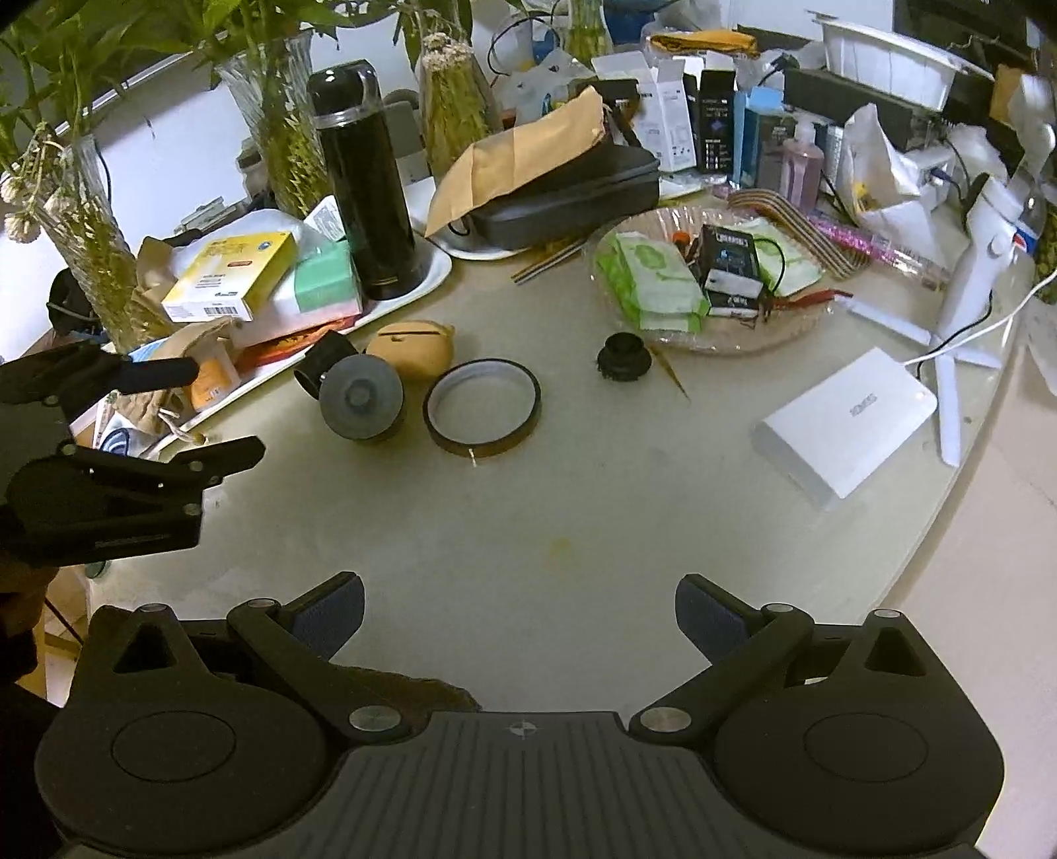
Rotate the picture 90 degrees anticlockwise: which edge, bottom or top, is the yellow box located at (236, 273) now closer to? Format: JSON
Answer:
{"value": "bottom"}
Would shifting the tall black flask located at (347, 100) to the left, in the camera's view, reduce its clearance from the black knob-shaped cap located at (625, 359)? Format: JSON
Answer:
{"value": "no"}
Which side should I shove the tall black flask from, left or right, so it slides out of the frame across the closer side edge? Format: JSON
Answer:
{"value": "right"}
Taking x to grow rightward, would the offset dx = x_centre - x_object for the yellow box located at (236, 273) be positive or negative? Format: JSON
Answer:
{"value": "positive"}
